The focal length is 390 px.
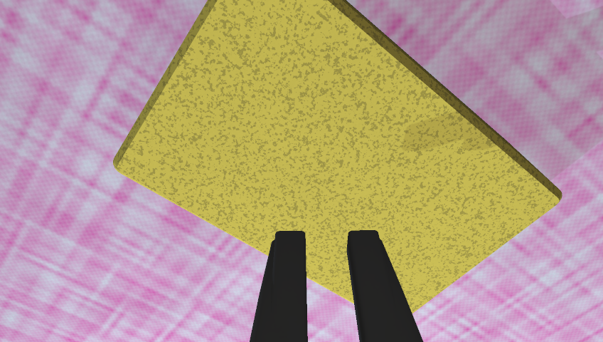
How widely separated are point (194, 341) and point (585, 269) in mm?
195

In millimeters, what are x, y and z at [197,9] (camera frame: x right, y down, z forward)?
(-33, -51, 122)

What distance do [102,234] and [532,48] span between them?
18.1 cm

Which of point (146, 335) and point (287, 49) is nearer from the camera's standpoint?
point (287, 49)

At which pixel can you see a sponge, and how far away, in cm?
(329, 145), 10.6 cm

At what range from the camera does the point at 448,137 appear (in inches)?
4.14

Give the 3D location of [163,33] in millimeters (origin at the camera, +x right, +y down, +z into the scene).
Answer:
(-45, -45, 126)

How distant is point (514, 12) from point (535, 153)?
2.18 inches

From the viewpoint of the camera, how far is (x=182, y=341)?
20.3 cm

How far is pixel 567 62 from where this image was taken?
0.131 meters

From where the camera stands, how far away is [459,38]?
127 millimetres

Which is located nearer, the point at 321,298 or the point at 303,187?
the point at 303,187

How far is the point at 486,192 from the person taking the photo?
114 millimetres

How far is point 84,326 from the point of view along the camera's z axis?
19.7 cm

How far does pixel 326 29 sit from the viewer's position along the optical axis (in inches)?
3.58

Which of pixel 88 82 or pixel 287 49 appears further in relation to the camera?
pixel 88 82

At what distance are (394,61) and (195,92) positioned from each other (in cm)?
5.0

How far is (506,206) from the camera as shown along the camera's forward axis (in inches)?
4.60
